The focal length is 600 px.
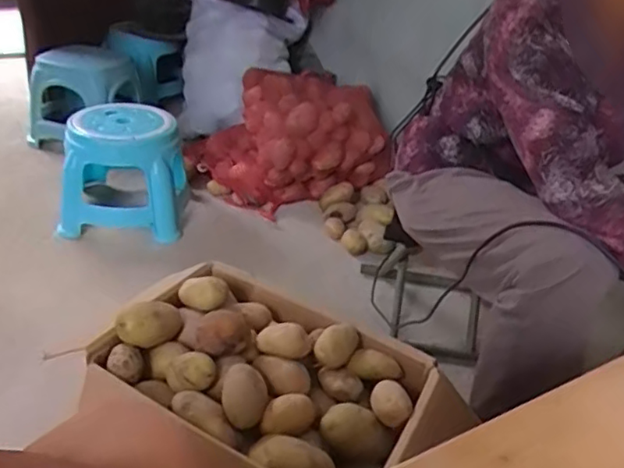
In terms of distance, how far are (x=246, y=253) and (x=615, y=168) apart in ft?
2.769

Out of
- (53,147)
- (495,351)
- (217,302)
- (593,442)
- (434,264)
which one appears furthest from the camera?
(53,147)

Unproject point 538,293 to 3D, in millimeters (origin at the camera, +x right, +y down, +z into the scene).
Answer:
(272, 72, 725)

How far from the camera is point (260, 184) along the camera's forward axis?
1.553 m

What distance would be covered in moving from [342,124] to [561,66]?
2.607ft

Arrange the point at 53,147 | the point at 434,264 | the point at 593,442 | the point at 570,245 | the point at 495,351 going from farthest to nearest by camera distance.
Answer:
1. the point at 53,147
2. the point at 434,264
3. the point at 495,351
4. the point at 570,245
5. the point at 593,442

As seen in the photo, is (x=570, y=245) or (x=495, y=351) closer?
(x=570, y=245)

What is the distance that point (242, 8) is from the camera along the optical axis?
1.620 meters

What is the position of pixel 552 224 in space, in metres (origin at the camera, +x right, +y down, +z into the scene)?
(0.295, -0.012, 0.739)

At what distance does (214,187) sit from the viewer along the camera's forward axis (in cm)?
152.6

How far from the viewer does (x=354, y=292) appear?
57.86 inches

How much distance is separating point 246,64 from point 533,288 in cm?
134.6

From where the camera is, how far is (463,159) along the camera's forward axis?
0.932 meters

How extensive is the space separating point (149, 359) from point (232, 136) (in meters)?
0.970

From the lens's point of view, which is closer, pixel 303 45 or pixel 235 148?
pixel 235 148

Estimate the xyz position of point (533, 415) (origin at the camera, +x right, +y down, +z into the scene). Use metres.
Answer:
(0.192, 0.158, 0.524)

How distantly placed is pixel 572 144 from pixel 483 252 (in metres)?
0.188

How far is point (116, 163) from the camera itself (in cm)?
135.5

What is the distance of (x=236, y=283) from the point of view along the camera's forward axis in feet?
3.022

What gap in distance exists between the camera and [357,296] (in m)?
1.469

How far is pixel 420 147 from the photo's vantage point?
1006 mm

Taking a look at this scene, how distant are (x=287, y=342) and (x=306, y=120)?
2.707ft

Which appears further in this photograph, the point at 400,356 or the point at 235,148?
the point at 235,148
